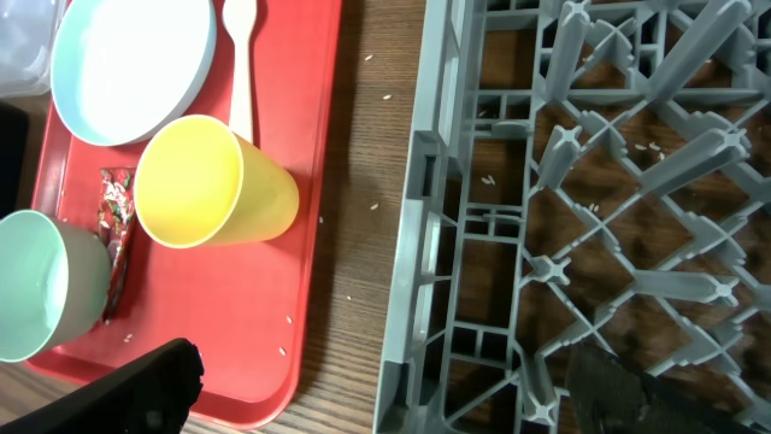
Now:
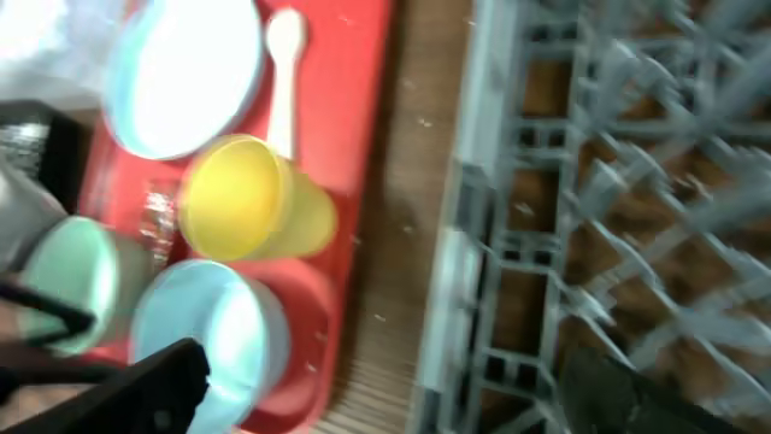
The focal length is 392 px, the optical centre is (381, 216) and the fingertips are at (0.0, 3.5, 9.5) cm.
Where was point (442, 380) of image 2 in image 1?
[410, 353]
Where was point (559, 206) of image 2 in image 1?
[525, 179]
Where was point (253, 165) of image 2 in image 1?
[210, 147]
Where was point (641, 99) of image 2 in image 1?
[598, 66]
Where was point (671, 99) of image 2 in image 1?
[627, 63]
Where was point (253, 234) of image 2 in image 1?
[213, 219]
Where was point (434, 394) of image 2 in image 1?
[401, 367]
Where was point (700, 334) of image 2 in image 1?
[656, 292]
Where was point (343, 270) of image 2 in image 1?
[310, 252]
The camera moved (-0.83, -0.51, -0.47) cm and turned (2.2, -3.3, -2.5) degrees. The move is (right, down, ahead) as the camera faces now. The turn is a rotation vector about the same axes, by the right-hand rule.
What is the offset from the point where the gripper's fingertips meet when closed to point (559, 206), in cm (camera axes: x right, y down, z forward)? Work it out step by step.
Same point in image 1: (525, 179)
Lens distortion: small
Corrected for the turn = (525, 179) rotated by (-2.2, 3.3, 2.5) degrees = (552, 200)
Shift in x = 552 - 559 = -7 px, too small to triangulate
Depth: about 23.0 cm
Right of the camera = (x - centre x) * depth / focal length = (559 - 381) * 23.0 / 392 = 10.4 cm
Down from the camera = (y - centre y) * depth / focal length = (206 - 216) * 23.0 / 392 = -0.6 cm
From the fingertips = (right, down, depth) - fingertips = (10.4, -0.6, 23.0) - (0.0, 3.5, 9.5) = (10.4, -4.1, 13.5) cm
Between the fingers? no
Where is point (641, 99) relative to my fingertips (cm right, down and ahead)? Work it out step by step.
Same point in image 1: (598, 66)
Lens distortion: small
Corrected for the turn = (598, 66) rotated by (-2.2, 3.3, 2.5) degrees = (631, 88)
Shift in y = 88 - 99 = -11 px
Pixels from centre = 88 - 216 = -128 px
Depth = (focal length * move down - pixels from centre * move ahead) / shift = (392 * (-0.51) - (-128) * (-0.47)) / (-11) = (-199.92 - 60.16) / (-11) = -260.08 / (-11) = 23.6 cm
Right of the camera: about 15.8 cm
Down from the camera: about -7.1 cm
From the fingertips = (right, down, depth) - fingertips = (15.8, -7.1, 23.6) - (0.0, 3.5, 9.5) = (15.8, -10.6, 14.1) cm
Between the fingers? no
